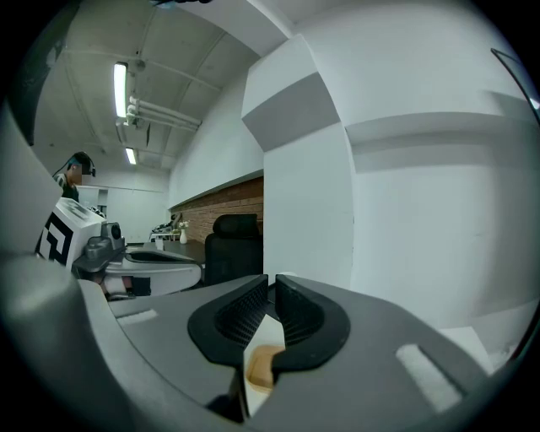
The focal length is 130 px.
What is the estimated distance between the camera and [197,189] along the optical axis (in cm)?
157.8

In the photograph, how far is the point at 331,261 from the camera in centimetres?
39.8

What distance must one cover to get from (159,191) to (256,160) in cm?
577.0

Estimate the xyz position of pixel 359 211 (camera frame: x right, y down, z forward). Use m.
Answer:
(0.382, -0.010, 0.483)

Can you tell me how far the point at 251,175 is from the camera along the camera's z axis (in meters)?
0.850

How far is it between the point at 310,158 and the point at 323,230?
0.284 meters

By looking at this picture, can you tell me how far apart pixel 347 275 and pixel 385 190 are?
0.379 meters

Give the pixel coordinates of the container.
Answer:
[260, 365]

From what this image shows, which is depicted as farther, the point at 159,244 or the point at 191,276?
the point at 159,244

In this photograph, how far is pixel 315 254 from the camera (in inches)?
17.39

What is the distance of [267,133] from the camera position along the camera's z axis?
55.3 cm

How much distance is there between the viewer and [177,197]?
2.802 metres

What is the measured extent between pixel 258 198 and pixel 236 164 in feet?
1.056

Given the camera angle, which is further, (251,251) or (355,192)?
(251,251)

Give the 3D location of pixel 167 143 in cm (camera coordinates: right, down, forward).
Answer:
(-302.1, -207.4, 284.8)

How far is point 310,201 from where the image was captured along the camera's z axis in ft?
1.522

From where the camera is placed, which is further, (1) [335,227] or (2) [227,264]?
(2) [227,264]

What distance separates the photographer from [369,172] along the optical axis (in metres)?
0.459
